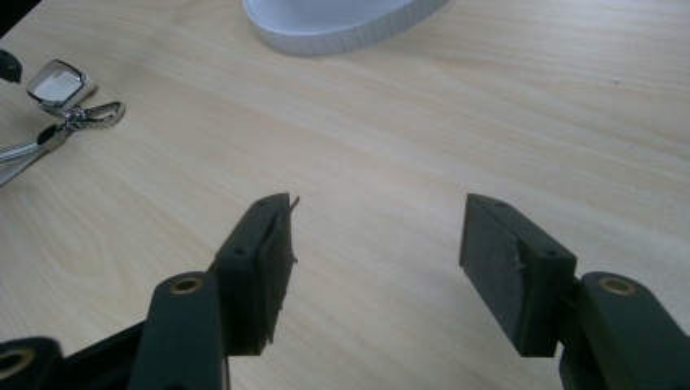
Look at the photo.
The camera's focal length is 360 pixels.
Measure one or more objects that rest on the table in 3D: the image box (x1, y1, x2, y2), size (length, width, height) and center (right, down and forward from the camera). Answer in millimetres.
1. black plastic object: [461, 195, 576, 358]; [48, 20, 55]; [50, 24, 111] mm

